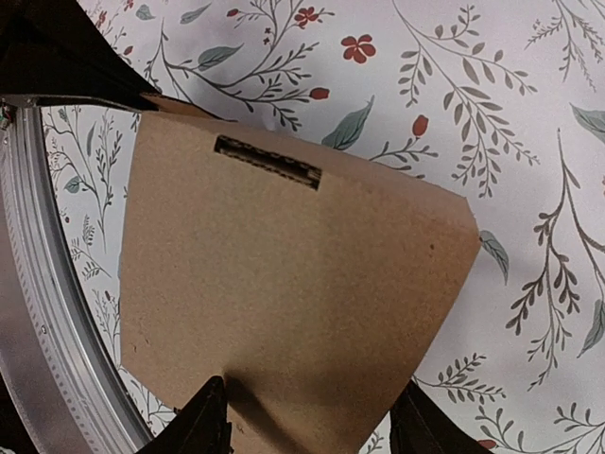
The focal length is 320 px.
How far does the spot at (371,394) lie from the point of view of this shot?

around 75 millimetres

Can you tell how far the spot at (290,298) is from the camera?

around 80 millimetres

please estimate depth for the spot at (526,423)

around 110 millimetres

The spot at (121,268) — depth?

around 106 millimetres

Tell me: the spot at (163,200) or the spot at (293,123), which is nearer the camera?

the spot at (163,200)

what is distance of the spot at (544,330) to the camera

around 109 millimetres

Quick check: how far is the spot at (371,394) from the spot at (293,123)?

around 121 millimetres

